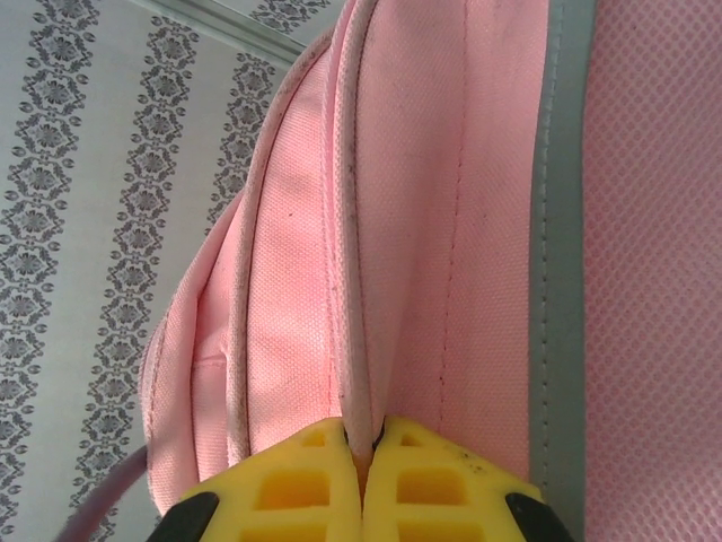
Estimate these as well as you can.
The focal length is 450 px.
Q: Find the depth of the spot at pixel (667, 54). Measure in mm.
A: 92 mm
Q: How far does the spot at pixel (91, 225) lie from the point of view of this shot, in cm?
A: 64.7 cm
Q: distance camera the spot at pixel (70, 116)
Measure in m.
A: 0.616 m
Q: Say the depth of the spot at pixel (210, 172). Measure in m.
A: 0.733 m
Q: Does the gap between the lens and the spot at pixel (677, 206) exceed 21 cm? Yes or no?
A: no
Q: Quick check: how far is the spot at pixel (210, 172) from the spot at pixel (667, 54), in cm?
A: 72.5 cm
